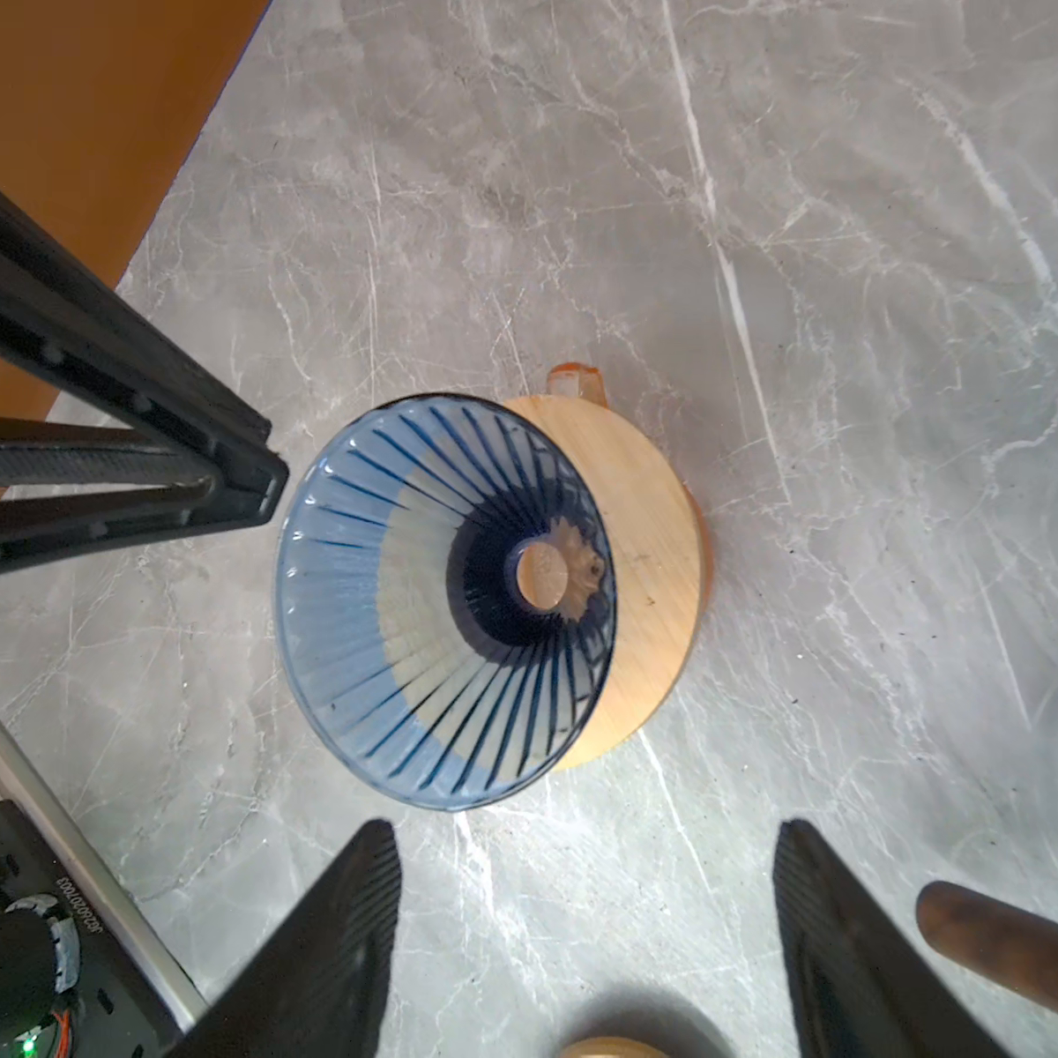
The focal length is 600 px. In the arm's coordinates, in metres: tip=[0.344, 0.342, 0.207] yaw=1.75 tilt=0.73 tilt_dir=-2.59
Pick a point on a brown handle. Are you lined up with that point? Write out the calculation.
Brown handle: at (995, 938)
Going straight down, the gripper lands at: (718, 712)
Error right in the picture ≈ 0.087 m
Error up in the picture ≈ -0.052 m
Picture right, in the arm's axes = (cos(yaw), sin(yaw)) = (cos(1.75), sin(1.75)) = (-0.178, 0.984)
Picture up, in the arm's axes = (-sin(yaw), cos(yaw)) = (-0.984, -0.178)
Move = error right × picture right + error up × picture up = 0.087 × (-0.178, 0.984) + (-0.052) × (-0.984, -0.178) = (0.036, 0.095) m
Target = tip + move = (0.344, 0.342) + (0.036, 0.095) = (0.380, 0.437) m
Length of the move = √(0.036² + 0.095²) = 0.102 m
Lined up (within 0.02 m)? 0.102 ≥ 0.02, so no
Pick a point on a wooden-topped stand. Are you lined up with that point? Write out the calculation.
Wooden-topped stand: at (654, 523)
Going straight down, the gripper lands at: (718, 712)
Error right in the picture ≈ -0.006 m
Error up in the picture ≈ 0.065 m
Picture right, in the arm's axes = (cos(yaw), sin(yaw)) = (cos(1.75), sin(1.75)) = (-0.178, 0.984)
Picture up, in the arm's axes = (-sin(yaw), cos(yaw)) = (-0.984, -0.178)
Move = error right × picture right + error up × picture up = -0.006 × (-0.178, 0.984) + 0.065 × (-0.984, -0.178) = (-0.063, -0.017) m
Target = tip + move = (0.344, 0.342) + (-0.063, -0.017) = (0.281, 0.325) m
Length of the move = √((-0.063)² + (-0.017)²) = 0.065 m
Lined up (within 0.02 m)? 0.065 ≥ 0.02, so no
